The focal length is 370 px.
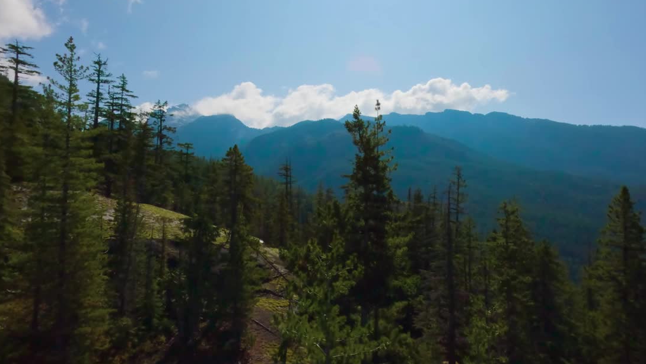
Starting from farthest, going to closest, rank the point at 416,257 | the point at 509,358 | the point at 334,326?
1. the point at 416,257
2. the point at 509,358
3. the point at 334,326

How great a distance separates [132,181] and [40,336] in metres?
15.7

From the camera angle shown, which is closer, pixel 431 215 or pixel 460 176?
pixel 460 176

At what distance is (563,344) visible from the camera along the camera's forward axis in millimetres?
25079

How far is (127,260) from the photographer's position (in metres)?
25.0

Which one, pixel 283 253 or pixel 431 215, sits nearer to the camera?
pixel 283 253

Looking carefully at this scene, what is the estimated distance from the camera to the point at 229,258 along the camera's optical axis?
2421cm

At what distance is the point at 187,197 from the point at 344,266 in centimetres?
1586

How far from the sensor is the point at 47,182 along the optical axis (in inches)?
682

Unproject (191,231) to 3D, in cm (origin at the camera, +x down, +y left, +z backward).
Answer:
(323, 858, -2486)

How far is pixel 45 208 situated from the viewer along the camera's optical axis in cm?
1729

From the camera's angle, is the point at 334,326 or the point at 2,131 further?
the point at 2,131

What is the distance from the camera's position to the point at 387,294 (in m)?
15.9

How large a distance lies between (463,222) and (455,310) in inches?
450

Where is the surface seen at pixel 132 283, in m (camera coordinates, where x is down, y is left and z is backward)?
(6.80, 12.71, -25.76)

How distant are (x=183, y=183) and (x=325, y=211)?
108ft

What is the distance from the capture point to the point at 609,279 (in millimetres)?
21592

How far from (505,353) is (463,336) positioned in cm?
478

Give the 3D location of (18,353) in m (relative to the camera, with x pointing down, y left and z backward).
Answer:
(6.92, 12.29, -15.94)

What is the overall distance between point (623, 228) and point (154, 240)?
111 feet

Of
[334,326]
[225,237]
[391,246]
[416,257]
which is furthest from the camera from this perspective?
[416,257]

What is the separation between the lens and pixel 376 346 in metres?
11.4

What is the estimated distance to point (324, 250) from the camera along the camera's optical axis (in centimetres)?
1471
